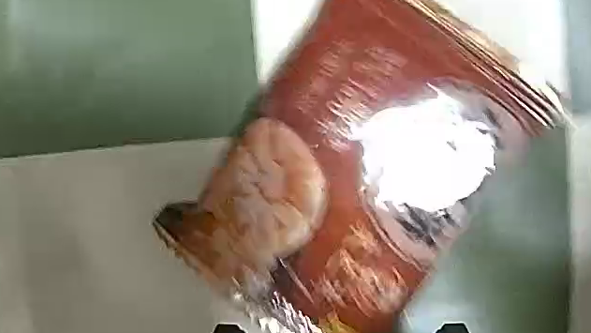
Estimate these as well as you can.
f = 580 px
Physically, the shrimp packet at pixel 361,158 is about 0.087m in length.
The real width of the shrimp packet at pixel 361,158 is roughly 0.058m.
